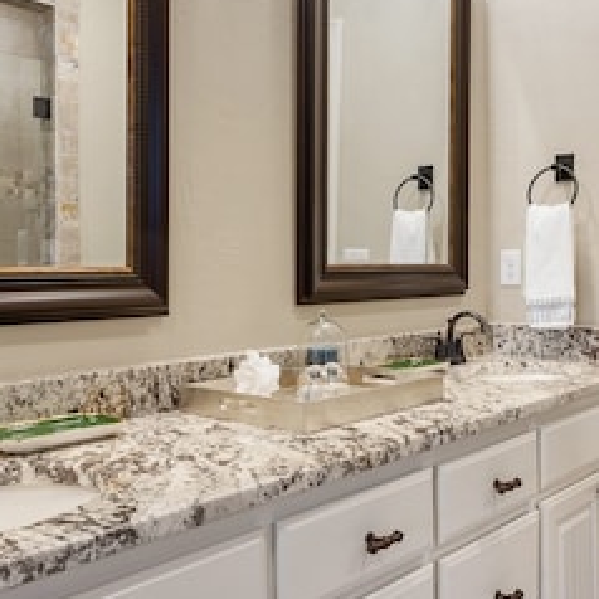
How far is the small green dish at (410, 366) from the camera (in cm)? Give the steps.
Endpoints: (380, 366), (446, 364)
Actual span ≈ 17.9 cm
Span in the image = sqrt((446 - 380)^2 + (366 - 364)^2) = 66 px
Focal length ≈ 810 px
Depth = focal length * actual span / span in the image = 810 * 17.9 / 66 = 219.7 cm
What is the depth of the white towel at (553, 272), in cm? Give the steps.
Endpoints: (548, 203), (551, 327)
Actual span ≈ 37.5 cm
Span in the image = sqrt((551 - 548)^2 + (327 - 203)^2) = 124 px
Depth = focal length * actual span / span in the image = 810 * 37.5 / 124 = 245.0 cm
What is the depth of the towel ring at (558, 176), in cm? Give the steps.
Endpoints: (526, 185), (579, 185)
Actual span ≈ 16.7 cm
Span in the image = 579 - 526 = 53 px
Depth = focal length * actual span / span in the image = 810 * 16.7 / 53 = 255.2 cm
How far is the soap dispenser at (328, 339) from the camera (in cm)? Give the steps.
Endpoints: (325, 311), (325, 367)
Actual span ≈ 14.0 cm
Span in the image = 367 - 311 = 56 px
Depth = focal length * actual span / span in the image = 810 * 14.0 / 56 = 202.5 cm
